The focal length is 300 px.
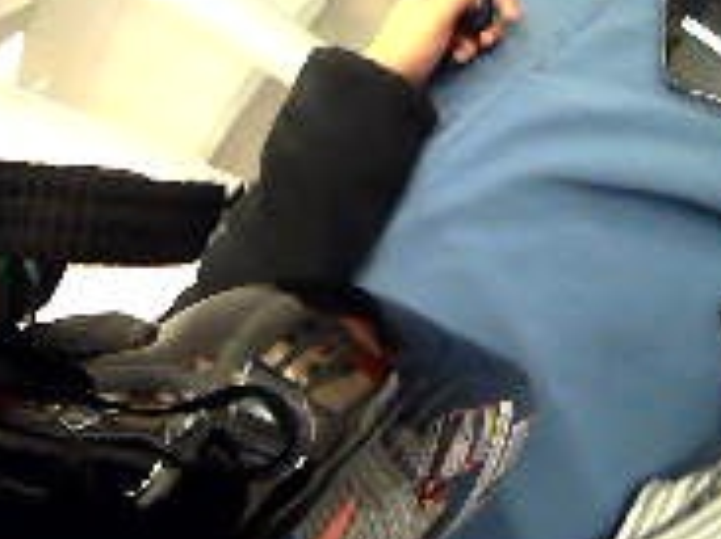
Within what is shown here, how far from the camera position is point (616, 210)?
0.434 ft

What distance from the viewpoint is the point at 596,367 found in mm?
127

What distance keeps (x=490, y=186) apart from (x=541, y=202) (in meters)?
0.035

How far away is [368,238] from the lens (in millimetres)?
246

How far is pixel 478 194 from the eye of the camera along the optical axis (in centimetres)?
19.1

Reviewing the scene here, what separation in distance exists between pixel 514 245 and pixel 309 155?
0.156m

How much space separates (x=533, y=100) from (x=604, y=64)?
6.0cm

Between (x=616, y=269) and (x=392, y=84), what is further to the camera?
(x=392, y=84)

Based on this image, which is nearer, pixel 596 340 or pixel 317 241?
pixel 596 340

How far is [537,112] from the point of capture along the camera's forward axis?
0.535 ft

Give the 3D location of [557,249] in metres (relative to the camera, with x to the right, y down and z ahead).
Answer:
(0.111, -0.009, 0.153)

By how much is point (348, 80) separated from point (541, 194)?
0.155m

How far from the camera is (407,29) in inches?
7.16

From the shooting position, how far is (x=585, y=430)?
0.122 meters

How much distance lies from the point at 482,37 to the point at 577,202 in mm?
158

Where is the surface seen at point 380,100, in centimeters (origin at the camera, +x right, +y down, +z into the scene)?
(1.5, -12.2, 19.9)

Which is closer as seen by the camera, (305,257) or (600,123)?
(600,123)

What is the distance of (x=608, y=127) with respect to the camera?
0.132 metres

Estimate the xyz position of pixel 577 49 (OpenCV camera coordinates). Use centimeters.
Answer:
(15.9, -15.2, 15.2)

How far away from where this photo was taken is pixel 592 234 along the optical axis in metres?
0.141

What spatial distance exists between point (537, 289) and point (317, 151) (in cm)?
17.5
